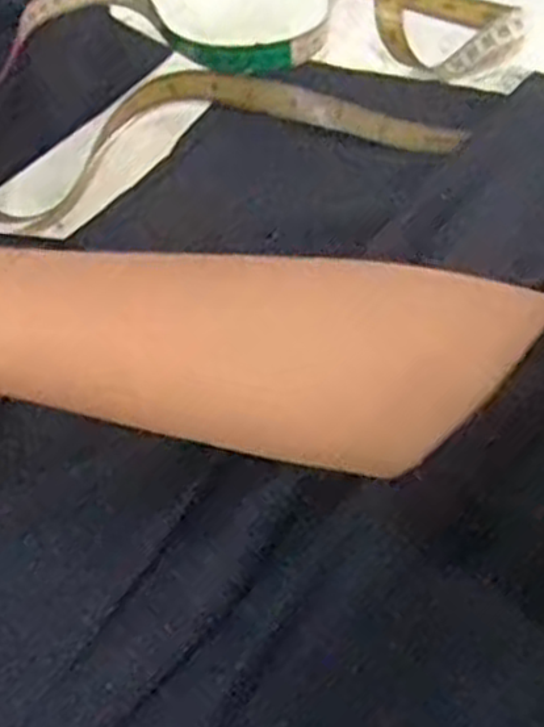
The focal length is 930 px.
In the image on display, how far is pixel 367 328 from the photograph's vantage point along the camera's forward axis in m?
0.25

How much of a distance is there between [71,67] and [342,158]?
0.562ft

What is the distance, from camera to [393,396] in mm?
254

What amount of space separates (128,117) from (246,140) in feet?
0.25

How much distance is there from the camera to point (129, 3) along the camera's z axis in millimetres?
545

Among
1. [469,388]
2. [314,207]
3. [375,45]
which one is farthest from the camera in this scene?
[375,45]

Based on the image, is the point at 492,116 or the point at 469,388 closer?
the point at 469,388

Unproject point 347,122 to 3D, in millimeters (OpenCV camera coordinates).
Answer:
(40, -127, 496)

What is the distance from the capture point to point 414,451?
0.851 ft

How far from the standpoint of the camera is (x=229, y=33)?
0.57 m

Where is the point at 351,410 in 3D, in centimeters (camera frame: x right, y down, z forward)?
(2.2, 1.3, 25.8)

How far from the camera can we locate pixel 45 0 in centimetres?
53.5

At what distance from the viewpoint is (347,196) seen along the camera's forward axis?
0.48 meters

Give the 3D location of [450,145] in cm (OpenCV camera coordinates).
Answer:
(9.3, -11.4, 48.9)

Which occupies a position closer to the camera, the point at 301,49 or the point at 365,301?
the point at 365,301

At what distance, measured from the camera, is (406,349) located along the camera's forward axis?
24.9cm

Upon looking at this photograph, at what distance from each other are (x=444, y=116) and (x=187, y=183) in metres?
0.14

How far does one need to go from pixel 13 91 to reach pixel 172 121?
0.10 m

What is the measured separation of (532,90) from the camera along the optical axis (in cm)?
50.0

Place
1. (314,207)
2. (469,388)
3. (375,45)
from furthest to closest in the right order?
(375,45), (314,207), (469,388)

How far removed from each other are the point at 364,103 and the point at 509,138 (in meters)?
0.08

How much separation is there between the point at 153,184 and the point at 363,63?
14.7 centimetres

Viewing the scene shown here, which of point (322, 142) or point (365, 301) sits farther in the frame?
point (322, 142)
